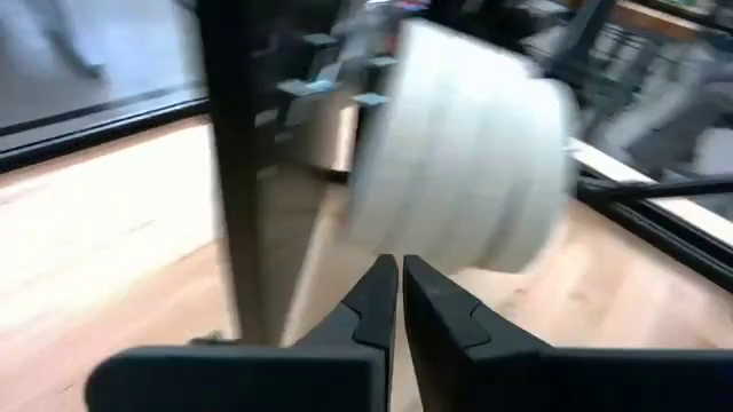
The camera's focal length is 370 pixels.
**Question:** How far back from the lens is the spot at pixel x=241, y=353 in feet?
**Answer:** 0.1 feet

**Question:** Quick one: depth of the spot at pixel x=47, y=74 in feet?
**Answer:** 6.5 feet

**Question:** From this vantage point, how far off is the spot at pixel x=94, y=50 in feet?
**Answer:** 7.3 feet

